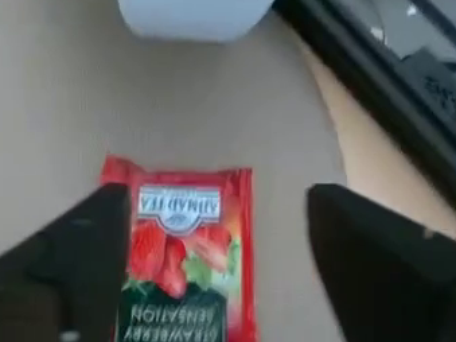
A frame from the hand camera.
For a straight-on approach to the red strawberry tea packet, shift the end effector 0.8 cm left and 6.8 cm down.
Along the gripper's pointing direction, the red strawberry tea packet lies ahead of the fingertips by 3.1 cm.
